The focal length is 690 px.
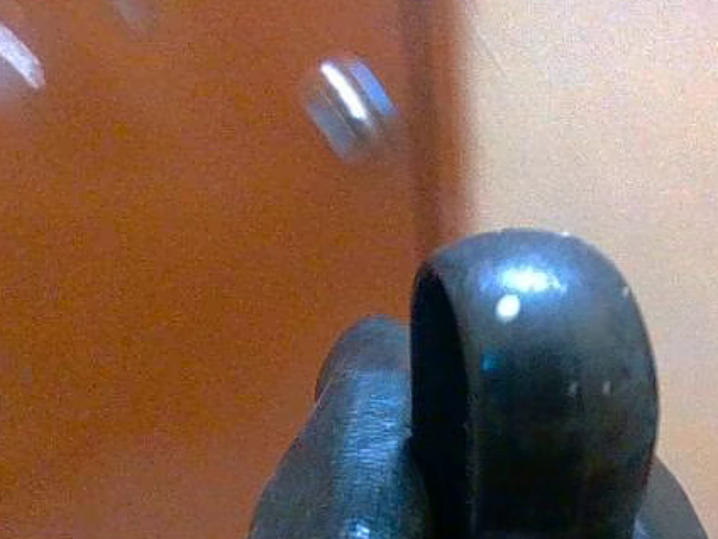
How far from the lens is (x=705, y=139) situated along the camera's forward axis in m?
0.487

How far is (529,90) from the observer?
517 mm

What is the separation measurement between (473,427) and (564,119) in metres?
0.497

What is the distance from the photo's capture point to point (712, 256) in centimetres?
50.8

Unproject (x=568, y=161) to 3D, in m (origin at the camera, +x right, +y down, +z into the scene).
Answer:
(0.161, -0.082, 0.522)

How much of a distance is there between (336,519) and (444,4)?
51.0 centimetres

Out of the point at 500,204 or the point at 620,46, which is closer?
the point at 620,46

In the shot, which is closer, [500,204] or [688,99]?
[688,99]

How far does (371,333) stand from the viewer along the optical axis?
3.38 inches

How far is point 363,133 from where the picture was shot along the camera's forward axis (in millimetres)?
552

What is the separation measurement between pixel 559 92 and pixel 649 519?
491 millimetres

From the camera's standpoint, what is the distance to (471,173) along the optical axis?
0.546 meters

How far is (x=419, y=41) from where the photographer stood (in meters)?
0.525

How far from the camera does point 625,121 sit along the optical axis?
0.500m

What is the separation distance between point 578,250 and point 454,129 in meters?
0.491

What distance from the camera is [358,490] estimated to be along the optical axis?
0.059 metres

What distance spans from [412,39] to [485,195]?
13.0cm

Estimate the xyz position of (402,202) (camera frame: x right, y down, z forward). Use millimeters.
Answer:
(36, -54, 562)

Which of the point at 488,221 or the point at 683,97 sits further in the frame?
the point at 488,221

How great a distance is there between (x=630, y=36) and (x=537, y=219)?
0.146 metres

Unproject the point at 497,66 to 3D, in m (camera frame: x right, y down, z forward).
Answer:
(0.104, -0.151, 0.518)
